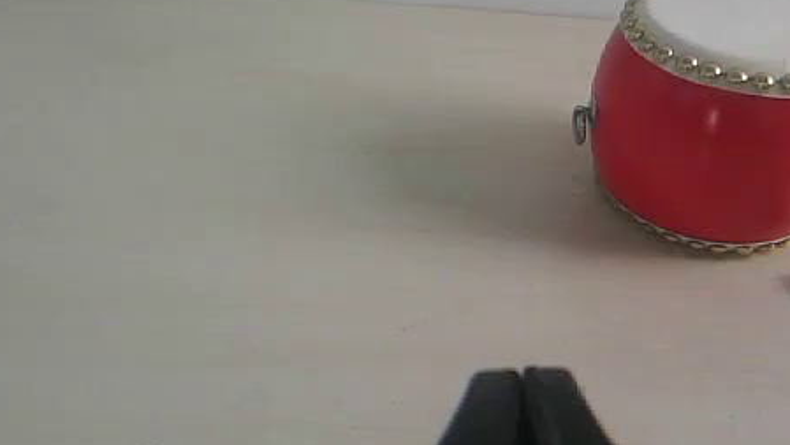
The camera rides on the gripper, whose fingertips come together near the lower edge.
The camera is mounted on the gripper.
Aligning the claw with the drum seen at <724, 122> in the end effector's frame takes 92 millimeters right and 30 millimeters down.
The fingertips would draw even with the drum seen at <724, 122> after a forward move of 273 millimeters.
